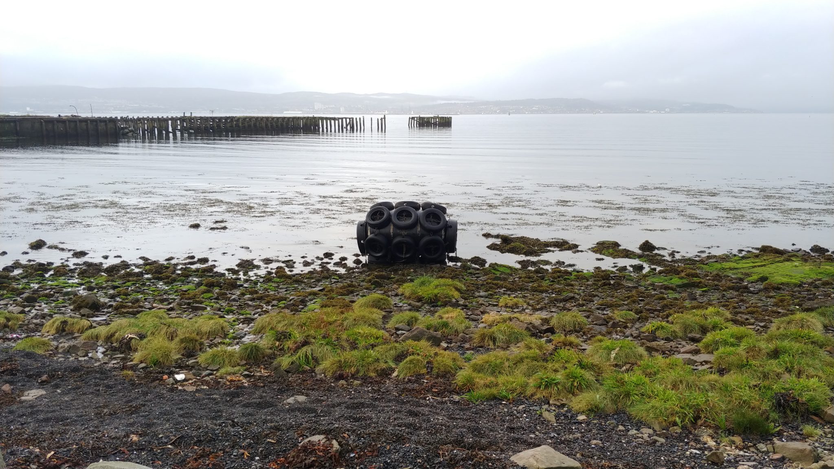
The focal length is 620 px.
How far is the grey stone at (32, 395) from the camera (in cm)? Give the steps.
Edges: (19, 399), (45, 391)
True size ≈ 32.2 cm
Apparent size = √((45 - 19)² + (399 - 391)²) = 27 px
Depth = focal length · true size / apparent size = 620 · 32.2 / 27 = 739.4 cm
